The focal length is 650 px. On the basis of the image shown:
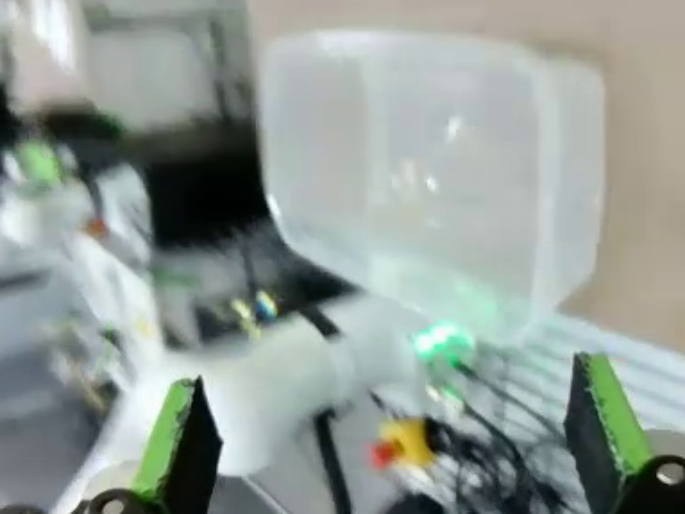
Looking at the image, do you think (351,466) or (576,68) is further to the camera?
(351,466)

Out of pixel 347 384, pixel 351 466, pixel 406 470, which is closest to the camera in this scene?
pixel 347 384

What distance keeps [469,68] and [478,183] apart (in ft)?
0.327

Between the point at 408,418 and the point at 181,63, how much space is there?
2093mm

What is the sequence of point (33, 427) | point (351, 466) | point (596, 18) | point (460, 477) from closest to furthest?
point (596, 18)
point (460, 477)
point (351, 466)
point (33, 427)

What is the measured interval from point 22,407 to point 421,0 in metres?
4.265

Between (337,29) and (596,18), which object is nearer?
(596,18)

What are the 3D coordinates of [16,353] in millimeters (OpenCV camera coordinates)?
(-2155, 652, 3912)

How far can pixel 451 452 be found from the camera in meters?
0.886

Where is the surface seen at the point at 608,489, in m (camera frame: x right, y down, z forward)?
(0.047, 0.042, 0.105)

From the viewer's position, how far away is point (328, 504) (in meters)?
3.101

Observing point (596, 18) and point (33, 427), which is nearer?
point (596, 18)

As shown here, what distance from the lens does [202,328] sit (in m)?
2.281

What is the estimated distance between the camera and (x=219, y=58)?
8.668 feet

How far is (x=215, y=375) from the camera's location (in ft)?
2.210

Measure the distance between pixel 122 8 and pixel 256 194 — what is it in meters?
1.104

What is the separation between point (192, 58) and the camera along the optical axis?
8.477ft

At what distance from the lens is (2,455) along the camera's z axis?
12.053 feet

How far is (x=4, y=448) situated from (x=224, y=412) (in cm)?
386.5

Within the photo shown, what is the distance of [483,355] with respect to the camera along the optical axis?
2.647ft

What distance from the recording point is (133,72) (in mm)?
2462

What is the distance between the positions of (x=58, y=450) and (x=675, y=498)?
4272 mm

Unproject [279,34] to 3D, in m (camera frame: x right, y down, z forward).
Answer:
(-0.078, -0.268, 0.756)
